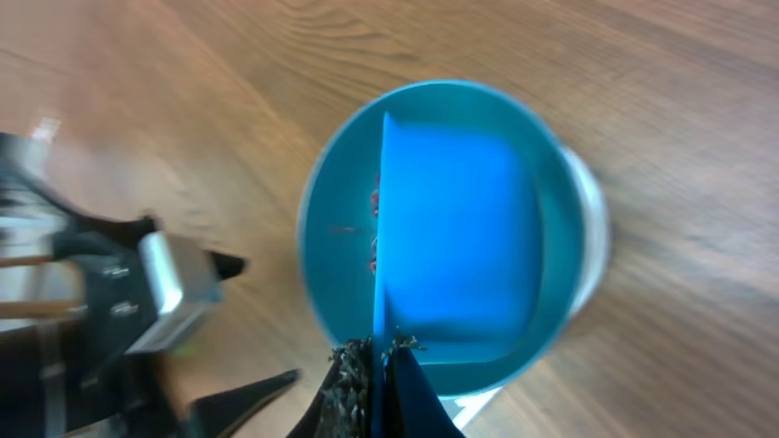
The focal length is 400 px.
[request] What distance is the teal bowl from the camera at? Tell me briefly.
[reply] Maybe 27.4 cm.
